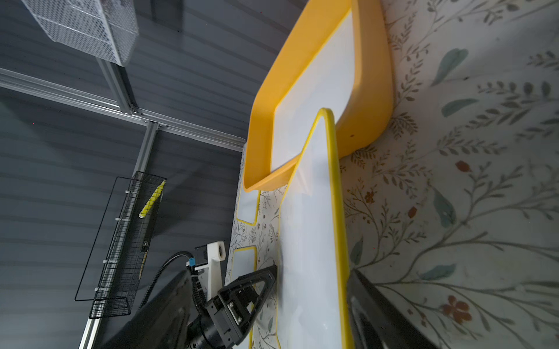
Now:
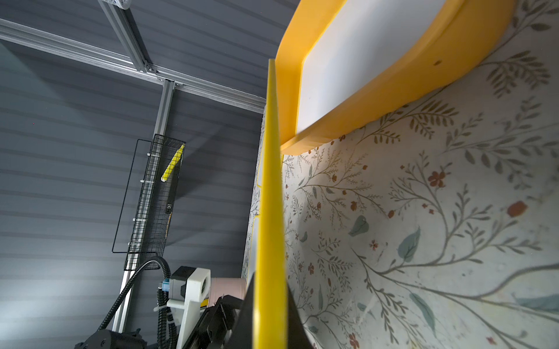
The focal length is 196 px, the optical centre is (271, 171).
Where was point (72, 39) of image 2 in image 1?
[61, 84]
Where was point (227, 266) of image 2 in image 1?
hidden
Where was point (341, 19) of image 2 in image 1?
[302, 80]
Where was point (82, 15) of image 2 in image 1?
[76, 66]
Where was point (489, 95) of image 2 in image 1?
[392, 138]
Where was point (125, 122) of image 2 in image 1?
[105, 160]
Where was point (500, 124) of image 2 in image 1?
[398, 156]
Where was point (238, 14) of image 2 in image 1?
[220, 71]
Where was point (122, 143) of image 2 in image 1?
[99, 181]
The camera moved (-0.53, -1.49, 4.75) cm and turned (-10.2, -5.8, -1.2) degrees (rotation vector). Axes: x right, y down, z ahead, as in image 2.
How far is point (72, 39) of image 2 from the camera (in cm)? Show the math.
Same point in image 1: (61, 84)
Lens distortion: small, but non-square pixels can throw off triangulation
Depth by eye ≈ 61.1 cm
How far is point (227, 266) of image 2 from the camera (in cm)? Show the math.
Same point in image 1: hidden, so can't triangulate
Depth by eye ≈ 74.1 cm
